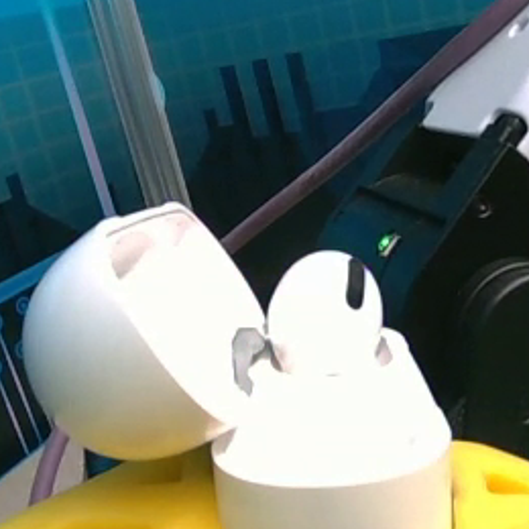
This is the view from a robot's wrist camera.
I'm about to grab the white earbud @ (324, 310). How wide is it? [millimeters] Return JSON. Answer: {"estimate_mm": 11}
